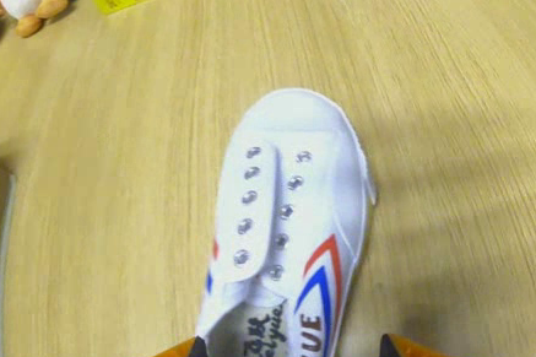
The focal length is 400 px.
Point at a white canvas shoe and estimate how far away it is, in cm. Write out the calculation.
Location: (298, 193)
Opposite edges: (209, 265), (348, 298)
Apparent span = √((348 − 209)² + (298 − 265)²) = 143 px
True span ≈ 6.9 cm
Distance from the camera = focal length × true span / apparent span = 400 × 6.9 / 143 = 19.3 cm
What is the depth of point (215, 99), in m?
0.323
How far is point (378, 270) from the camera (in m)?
0.226
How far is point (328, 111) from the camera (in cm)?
23.8
